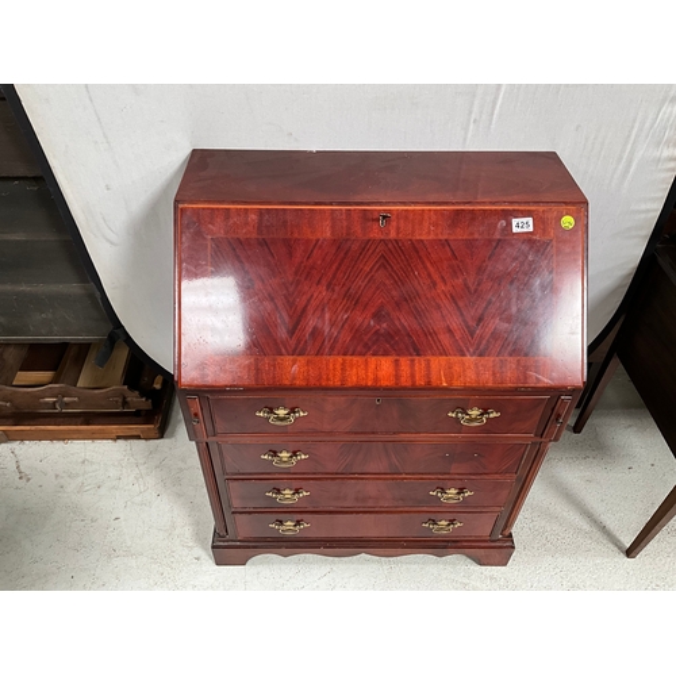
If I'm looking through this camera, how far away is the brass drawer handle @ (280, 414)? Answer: roughly 1.74 metres
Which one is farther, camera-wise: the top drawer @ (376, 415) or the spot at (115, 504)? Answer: the spot at (115, 504)
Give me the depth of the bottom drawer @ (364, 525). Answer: roughly 2.05 metres
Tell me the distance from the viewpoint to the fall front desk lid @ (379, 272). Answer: roughly 1.69 metres
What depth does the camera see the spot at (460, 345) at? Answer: roughly 1.68 metres
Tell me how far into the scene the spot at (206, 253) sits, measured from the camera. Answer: roughly 1.68 metres
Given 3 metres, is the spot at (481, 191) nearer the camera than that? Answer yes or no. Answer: yes
